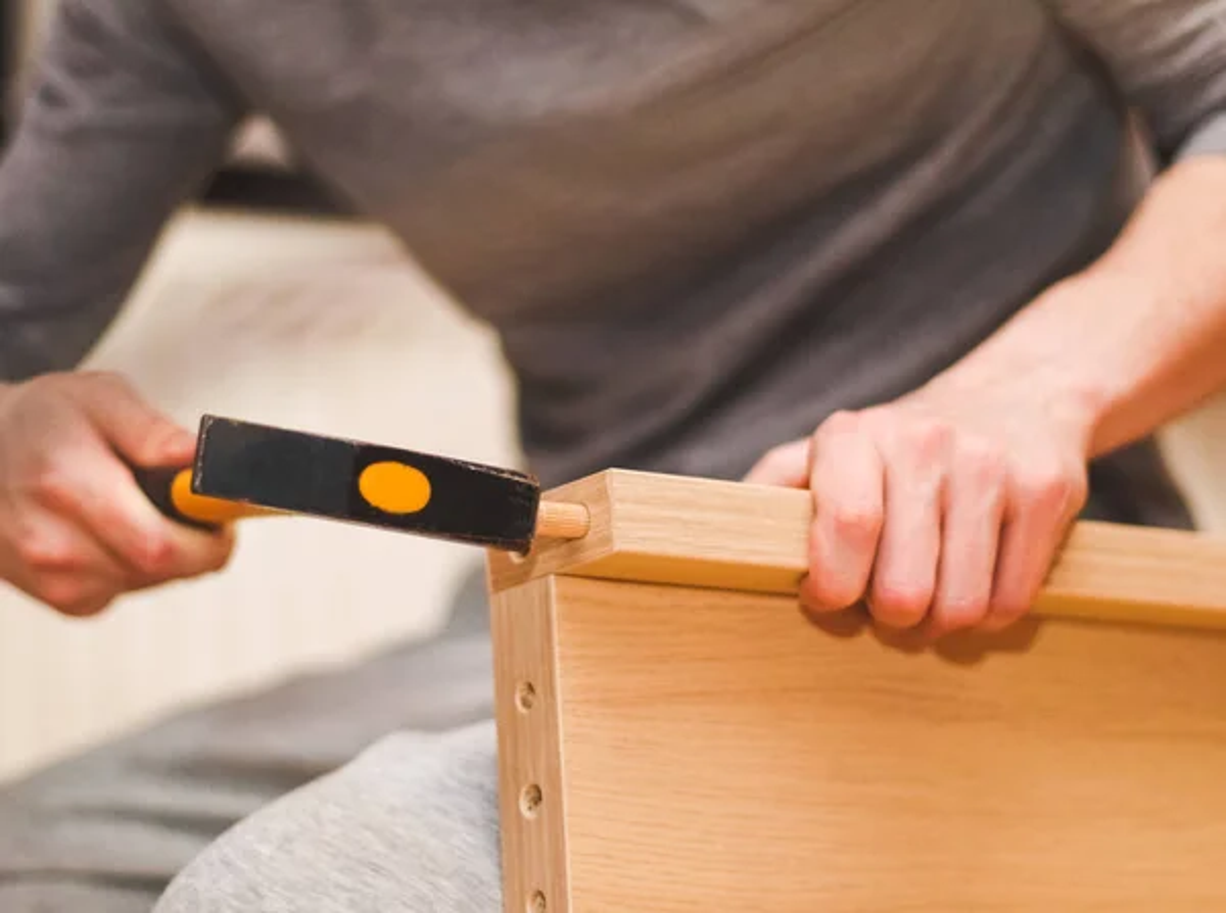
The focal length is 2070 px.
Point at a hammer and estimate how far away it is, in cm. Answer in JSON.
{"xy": [356, 489], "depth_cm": 61.7}
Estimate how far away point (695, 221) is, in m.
0.925
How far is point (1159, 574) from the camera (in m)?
0.745
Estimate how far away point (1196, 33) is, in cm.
81.6
